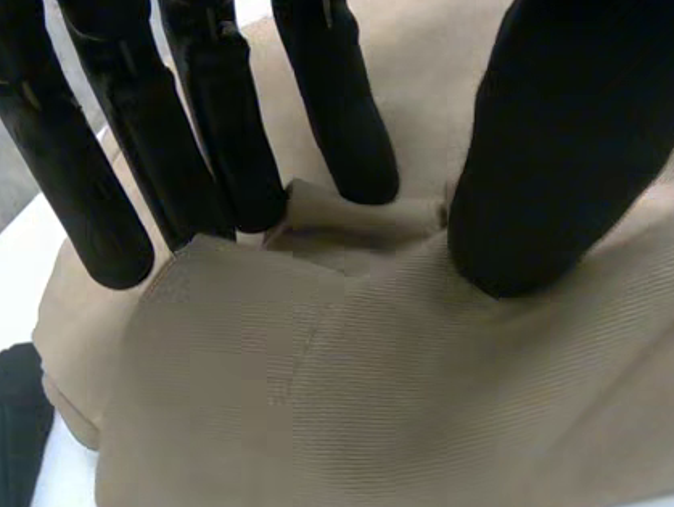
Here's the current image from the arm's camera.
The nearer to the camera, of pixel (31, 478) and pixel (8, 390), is pixel (31, 478).
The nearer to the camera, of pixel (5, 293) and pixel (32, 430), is pixel (32, 430).
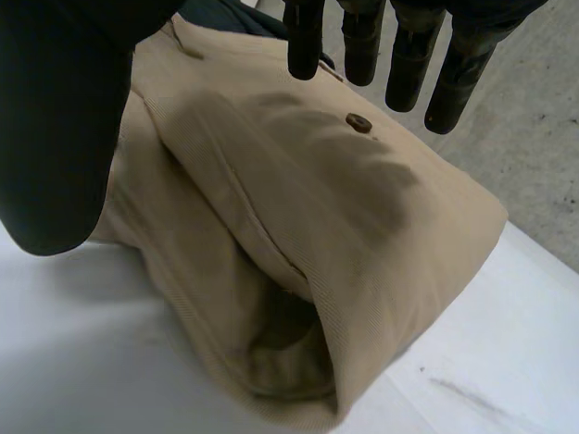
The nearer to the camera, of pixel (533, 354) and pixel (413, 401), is pixel (413, 401).
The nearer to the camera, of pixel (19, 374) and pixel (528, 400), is pixel (19, 374).
